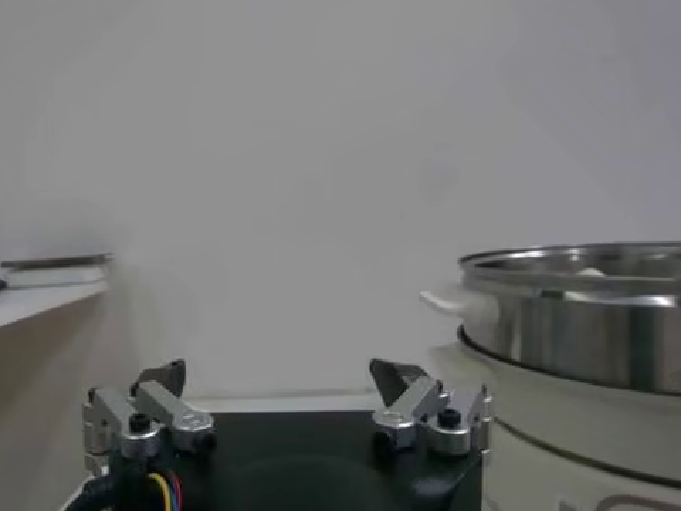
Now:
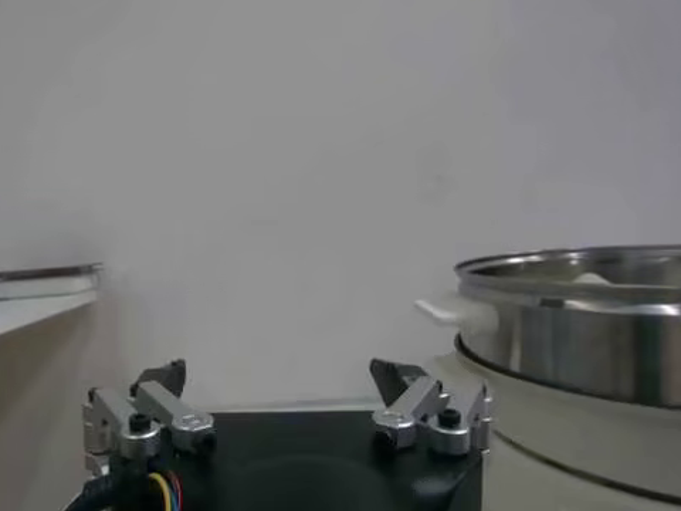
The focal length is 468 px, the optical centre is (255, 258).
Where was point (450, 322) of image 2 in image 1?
[453, 312]
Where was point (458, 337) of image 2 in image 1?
[461, 328]
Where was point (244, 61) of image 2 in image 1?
[255, 57]
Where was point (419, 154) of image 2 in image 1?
[425, 150]
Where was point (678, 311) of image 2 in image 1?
[672, 302]
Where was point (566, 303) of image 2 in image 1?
[566, 294]
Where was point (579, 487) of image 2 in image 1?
[575, 470]
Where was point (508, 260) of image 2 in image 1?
[511, 255]
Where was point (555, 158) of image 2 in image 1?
[559, 156]
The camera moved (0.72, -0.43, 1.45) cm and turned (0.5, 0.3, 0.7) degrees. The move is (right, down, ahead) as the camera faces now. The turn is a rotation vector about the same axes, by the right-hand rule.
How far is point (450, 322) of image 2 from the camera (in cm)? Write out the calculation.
Match in image 1: (453, 312)
Lens distortion: small
Corrected for the turn = (453, 312) rotated by (-0.5, -0.3, -0.7) degrees = (451, 314)
Disparity in y = 314 - 322 = -8 px, too small to triangulate
Estimated depth ≈ 35.8 cm
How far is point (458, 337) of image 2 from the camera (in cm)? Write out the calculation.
Match in image 1: (461, 328)
Lens distortion: small
Corrected for the turn = (461, 328) rotated by (-0.5, -0.3, -0.7) degrees = (459, 330)
Disparity in y = 330 - 337 = -7 px, too small to triangulate
Estimated depth ≈ 41.3 cm
